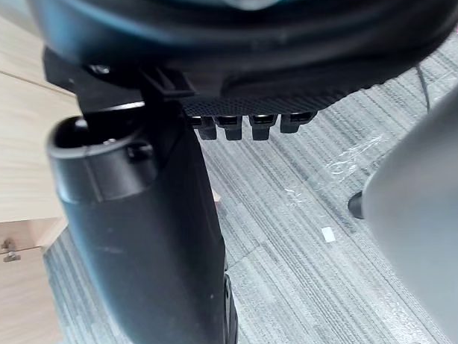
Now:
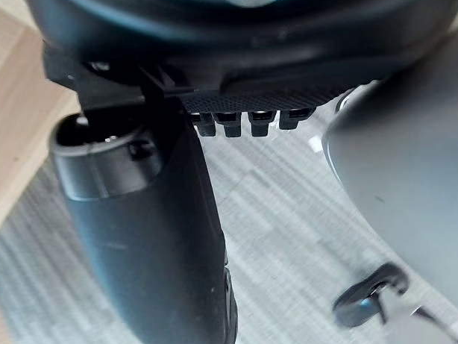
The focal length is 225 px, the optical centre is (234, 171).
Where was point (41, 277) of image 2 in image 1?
[87, 283]
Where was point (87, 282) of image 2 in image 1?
hidden
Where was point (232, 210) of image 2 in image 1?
[238, 278]
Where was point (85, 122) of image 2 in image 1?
on the gripper
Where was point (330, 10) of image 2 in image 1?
on the gripper
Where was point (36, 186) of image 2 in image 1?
hidden
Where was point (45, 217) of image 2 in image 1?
hidden
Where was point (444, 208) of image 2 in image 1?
out of view
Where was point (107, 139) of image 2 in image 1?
on the gripper
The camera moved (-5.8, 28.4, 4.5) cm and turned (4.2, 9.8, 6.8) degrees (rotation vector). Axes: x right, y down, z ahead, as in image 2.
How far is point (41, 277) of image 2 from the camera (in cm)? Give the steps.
Same point in image 1: (87, 283)
Lens distortion: small
With the camera's turn undone = (87, 283) rotated by (-4.2, -9.8, -6.8) degrees = (35, 345)
Disparity in y = 345 - 277 = 68 px
Pixels from centre = 345 - 171 = 174 px
Depth = (focal length * move down - pixels from centre * move ahead) / disparity = (225 * 28.4 - 174 * 4.5) / 68 = (6390 - 783) / 68 = 5607 / 68 = 82.5 cm
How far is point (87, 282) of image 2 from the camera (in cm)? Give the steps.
Same point in image 1: hidden, so can't triangulate
Depth ~ 77.4 cm
